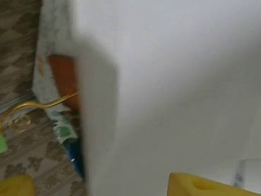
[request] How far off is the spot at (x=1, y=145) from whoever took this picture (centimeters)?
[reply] Estimated at 51 centimeters.
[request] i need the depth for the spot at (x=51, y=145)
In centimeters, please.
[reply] Approximately 85 centimeters.
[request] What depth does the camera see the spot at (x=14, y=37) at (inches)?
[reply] Somewhere near 23 inches.
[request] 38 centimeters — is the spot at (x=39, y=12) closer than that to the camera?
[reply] no
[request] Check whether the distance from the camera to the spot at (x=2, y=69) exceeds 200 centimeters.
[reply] no
